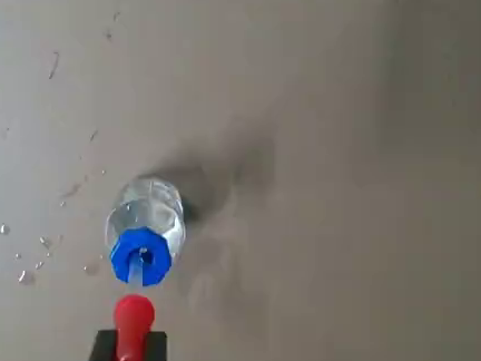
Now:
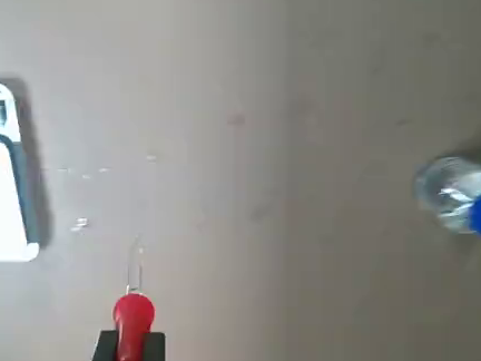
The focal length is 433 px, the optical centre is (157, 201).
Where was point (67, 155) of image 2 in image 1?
out of view
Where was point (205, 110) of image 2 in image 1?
out of view
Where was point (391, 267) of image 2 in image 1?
[108, 308]
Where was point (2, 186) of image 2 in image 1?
out of view
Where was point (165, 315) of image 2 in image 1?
out of view
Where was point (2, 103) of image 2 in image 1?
out of view
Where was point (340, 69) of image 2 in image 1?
[9, 70]
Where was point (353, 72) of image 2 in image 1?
[26, 75]
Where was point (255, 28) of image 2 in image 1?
out of view
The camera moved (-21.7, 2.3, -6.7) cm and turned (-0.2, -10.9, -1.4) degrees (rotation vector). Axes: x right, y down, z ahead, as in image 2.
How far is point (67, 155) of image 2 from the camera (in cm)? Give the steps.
Same point in image 1: out of view, so can't triangulate
Estimated depth ≈ 48.2 cm
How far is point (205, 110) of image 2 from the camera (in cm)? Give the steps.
Same point in image 1: out of view, so can't triangulate
Estimated depth ≈ 43.9 cm
